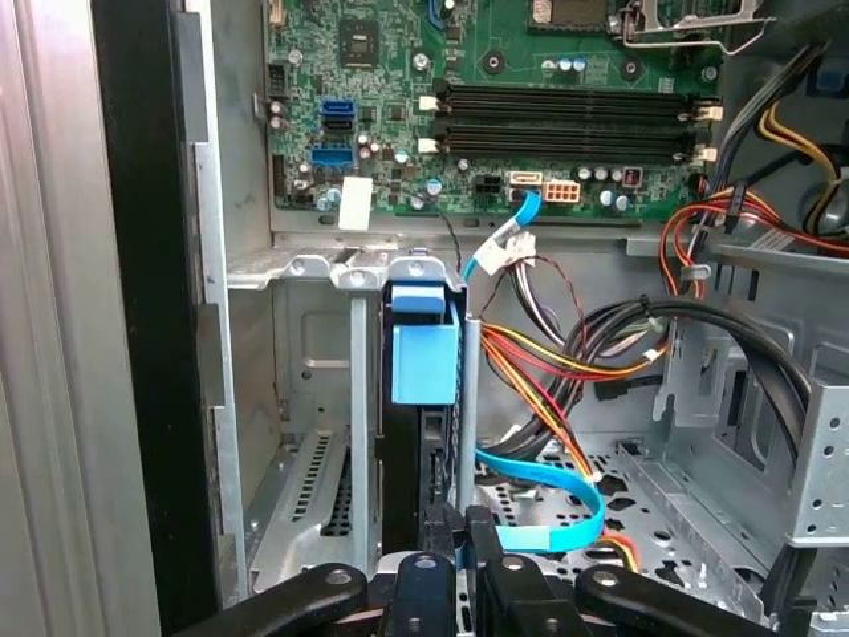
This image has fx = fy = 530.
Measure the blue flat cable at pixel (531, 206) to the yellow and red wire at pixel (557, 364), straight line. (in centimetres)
7.7 centimetres.
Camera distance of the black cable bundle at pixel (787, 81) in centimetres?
27.1 centimetres.
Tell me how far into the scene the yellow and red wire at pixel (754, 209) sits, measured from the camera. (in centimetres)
26.5 centimetres.
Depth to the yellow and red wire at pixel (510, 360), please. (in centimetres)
26.8 centimetres.
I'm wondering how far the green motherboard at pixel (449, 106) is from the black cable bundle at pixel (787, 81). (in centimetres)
17.8 centimetres.
